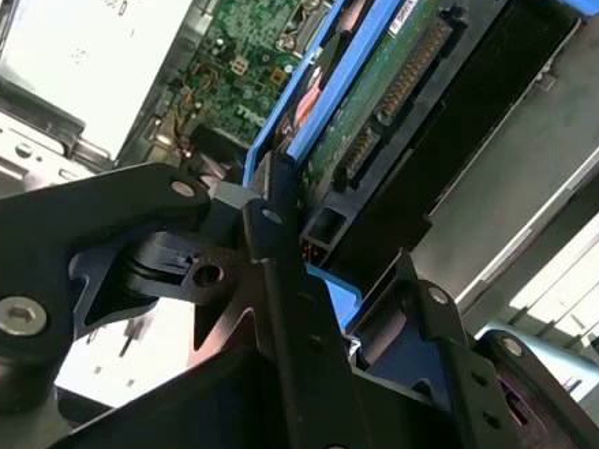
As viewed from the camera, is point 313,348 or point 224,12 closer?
point 313,348

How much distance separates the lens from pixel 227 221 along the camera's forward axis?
0.12 m

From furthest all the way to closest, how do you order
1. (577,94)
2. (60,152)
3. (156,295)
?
(577,94)
(60,152)
(156,295)

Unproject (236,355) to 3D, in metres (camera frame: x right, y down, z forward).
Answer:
(-0.010, 0.021, 0.084)

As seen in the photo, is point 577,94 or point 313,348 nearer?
point 313,348

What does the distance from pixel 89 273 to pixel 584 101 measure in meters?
0.36

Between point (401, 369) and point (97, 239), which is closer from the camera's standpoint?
point (97, 239)

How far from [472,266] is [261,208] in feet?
0.91

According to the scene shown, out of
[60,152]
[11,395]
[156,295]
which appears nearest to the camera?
[11,395]

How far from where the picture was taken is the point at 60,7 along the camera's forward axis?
0.27 metres

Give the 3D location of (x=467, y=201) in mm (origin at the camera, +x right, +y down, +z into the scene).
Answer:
(134, -18, 437)

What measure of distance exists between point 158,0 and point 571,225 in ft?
0.87

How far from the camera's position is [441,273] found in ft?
1.34

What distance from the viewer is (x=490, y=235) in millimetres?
368

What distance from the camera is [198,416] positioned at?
0.07 m

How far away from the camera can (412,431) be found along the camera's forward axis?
0.284ft

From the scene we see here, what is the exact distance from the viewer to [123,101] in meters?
0.30

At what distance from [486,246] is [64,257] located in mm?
327

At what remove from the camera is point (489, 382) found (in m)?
0.10

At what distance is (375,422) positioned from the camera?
85mm

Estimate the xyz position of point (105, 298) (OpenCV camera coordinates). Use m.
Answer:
(-0.039, 0.015, 0.107)

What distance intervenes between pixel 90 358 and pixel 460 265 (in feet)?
1.39
